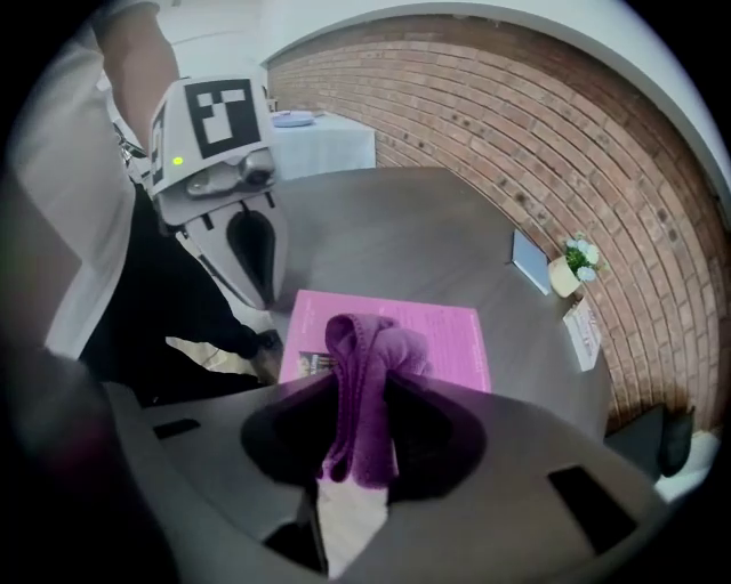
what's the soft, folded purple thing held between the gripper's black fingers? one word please cloth
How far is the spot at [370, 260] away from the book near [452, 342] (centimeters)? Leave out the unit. 16.7
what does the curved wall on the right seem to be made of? reddish-brown bricks
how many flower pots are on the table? there is one flower pot on the table.
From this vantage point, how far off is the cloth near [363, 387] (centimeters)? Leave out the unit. 8.7
